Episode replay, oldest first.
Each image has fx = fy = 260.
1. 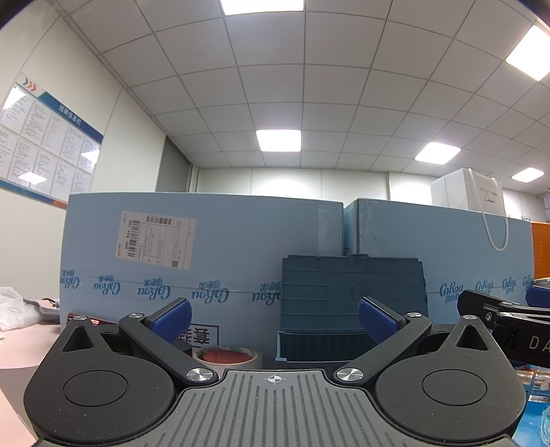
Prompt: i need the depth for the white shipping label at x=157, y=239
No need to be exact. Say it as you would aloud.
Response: thirty-five centimetres

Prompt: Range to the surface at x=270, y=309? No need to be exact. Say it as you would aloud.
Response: thirty-five centimetres

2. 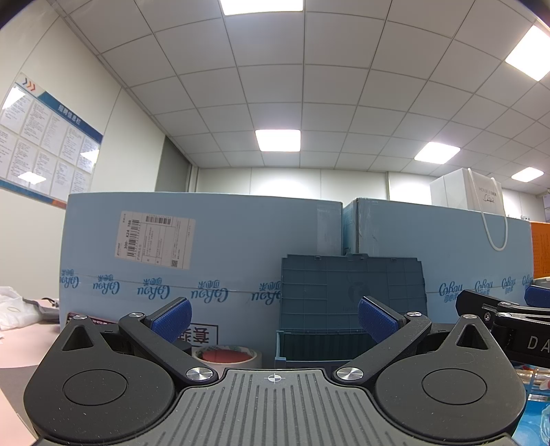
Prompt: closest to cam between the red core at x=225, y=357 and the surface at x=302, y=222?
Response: the red core at x=225, y=357

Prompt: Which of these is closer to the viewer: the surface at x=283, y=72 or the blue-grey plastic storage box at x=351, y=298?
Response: the blue-grey plastic storage box at x=351, y=298

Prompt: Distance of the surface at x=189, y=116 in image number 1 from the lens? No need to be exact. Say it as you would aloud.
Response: two hundred seventy-seven centimetres

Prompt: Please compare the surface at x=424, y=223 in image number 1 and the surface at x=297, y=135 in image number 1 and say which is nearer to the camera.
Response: the surface at x=424, y=223 in image number 1

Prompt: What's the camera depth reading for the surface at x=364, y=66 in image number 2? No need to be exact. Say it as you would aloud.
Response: one hundred eighty-one centimetres

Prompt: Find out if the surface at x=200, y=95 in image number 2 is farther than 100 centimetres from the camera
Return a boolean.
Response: true

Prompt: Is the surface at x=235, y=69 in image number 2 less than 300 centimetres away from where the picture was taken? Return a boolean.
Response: true

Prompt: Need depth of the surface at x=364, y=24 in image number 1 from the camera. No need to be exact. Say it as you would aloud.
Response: one hundred thirty-four centimetres

